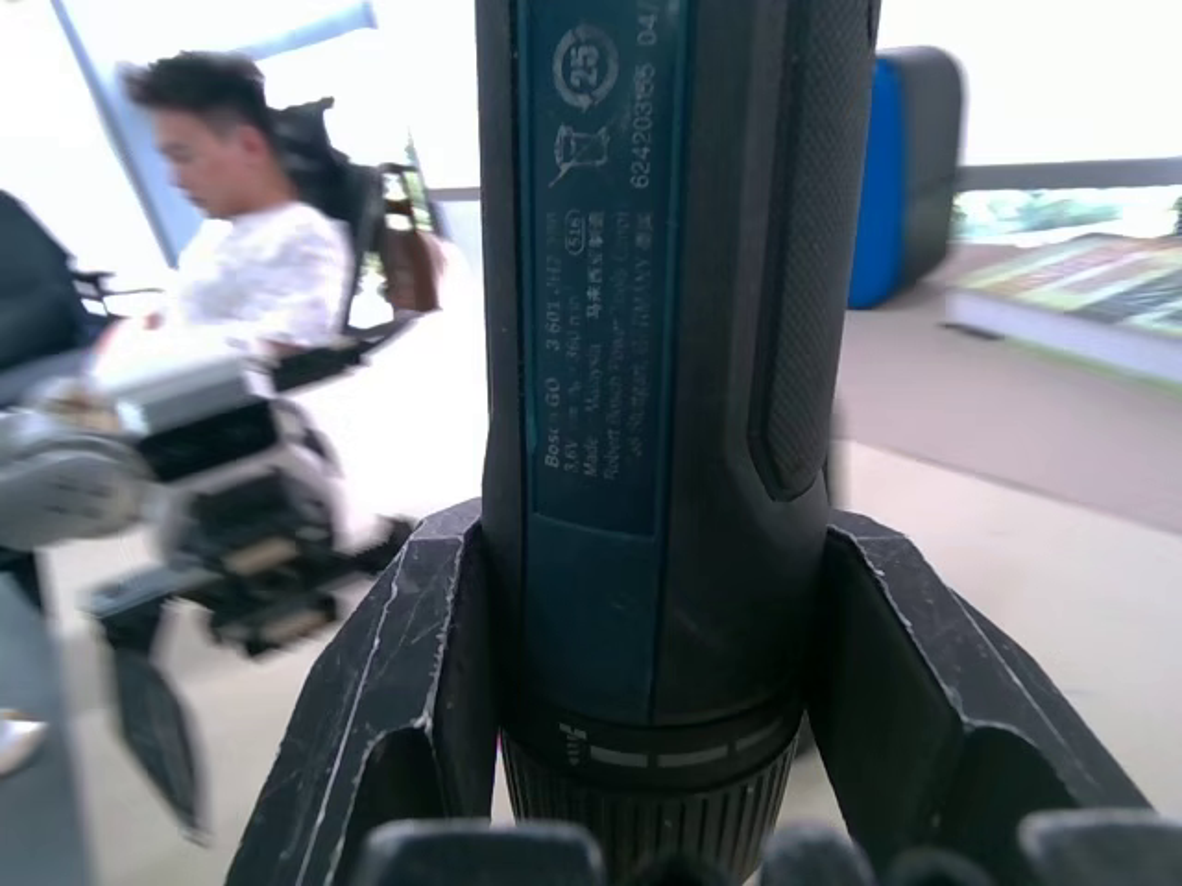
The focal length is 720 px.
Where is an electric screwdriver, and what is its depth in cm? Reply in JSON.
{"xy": [675, 143], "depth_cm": 5.7}
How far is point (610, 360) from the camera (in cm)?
6.2
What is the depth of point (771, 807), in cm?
8.3
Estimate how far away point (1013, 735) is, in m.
0.06
